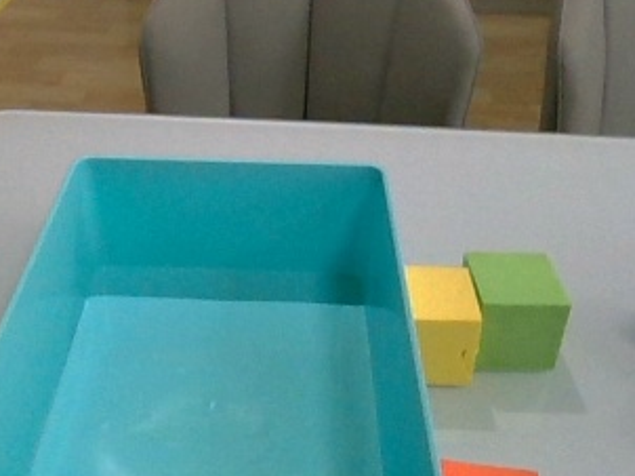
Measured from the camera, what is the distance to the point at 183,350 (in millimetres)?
607

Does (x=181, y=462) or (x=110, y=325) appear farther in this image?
(x=110, y=325)

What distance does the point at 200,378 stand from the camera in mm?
585

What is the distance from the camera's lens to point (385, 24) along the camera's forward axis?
109.5 cm

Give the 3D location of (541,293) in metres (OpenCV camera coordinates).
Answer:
(0.150, 0.037, 0.586)

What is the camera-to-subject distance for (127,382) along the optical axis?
57.6 centimetres

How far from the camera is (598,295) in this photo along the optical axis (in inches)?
27.47

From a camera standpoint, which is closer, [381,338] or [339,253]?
[381,338]

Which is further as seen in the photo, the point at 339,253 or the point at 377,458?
the point at 339,253

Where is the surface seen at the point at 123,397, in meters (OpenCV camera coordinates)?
(-0.133, 0.108, 0.564)

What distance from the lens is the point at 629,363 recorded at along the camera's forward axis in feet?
2.07

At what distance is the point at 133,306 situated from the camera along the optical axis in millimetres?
647

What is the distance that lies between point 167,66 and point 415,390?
75.7 cm

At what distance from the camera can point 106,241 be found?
66.7 cm

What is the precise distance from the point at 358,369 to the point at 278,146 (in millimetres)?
349

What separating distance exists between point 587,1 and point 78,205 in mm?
759

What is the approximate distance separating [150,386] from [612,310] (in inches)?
14.37

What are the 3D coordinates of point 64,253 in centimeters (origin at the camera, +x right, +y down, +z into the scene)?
(-17.9, 1.1, 58.1)

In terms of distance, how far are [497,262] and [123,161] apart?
285 mm

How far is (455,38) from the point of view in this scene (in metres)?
1.06

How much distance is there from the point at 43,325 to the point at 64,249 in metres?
0.07
